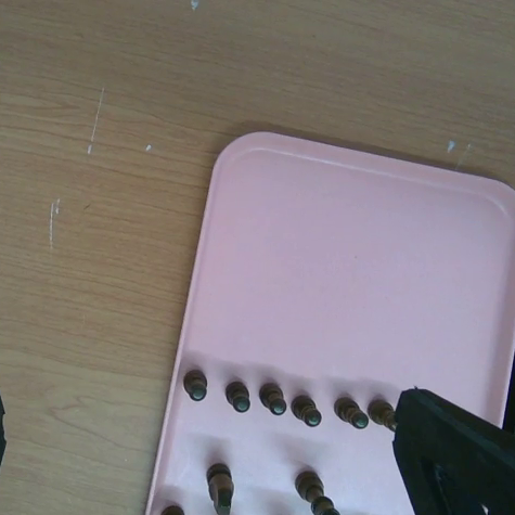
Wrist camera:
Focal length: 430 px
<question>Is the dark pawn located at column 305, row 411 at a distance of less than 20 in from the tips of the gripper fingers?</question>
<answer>yes</answer>
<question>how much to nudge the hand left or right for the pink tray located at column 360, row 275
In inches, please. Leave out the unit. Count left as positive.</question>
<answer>-4.3</answer>
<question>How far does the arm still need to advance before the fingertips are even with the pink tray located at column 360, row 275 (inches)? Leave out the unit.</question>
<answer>7.4</answer>
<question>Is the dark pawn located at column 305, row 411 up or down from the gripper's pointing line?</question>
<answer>down</answer>
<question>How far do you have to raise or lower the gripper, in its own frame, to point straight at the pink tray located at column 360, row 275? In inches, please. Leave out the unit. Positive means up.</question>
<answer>-2.3</answer>
